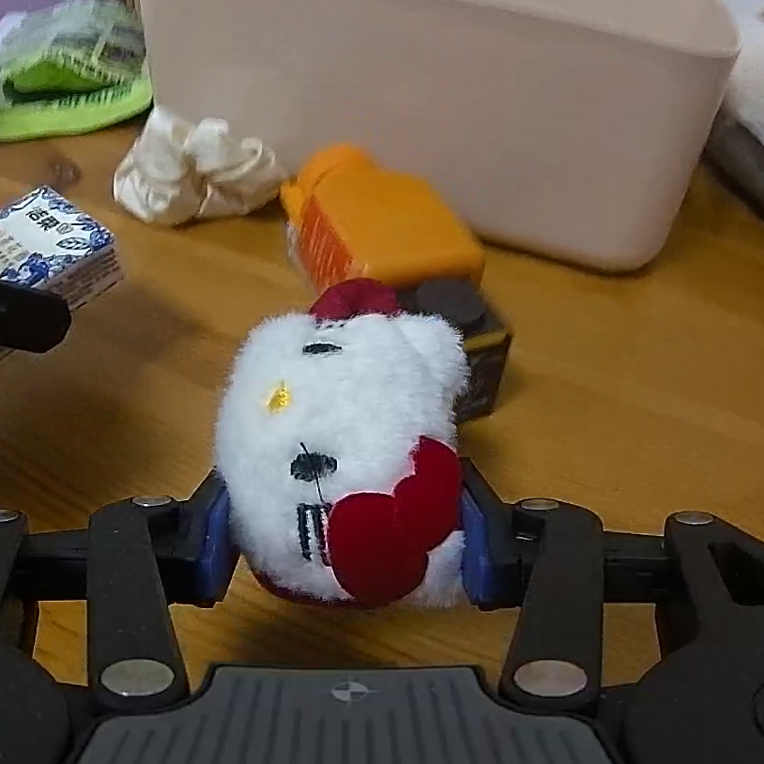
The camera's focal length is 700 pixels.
Which way should the camera turn, right or left, for the tissue pack to still be visible after whatever is at the centre of the current view has left the frame?
Answer: left
If a cloth is pulled across the picture starting from the right edge, which gets covered first: the white cat plush or the tissue pack?
Answer: the white cat plush
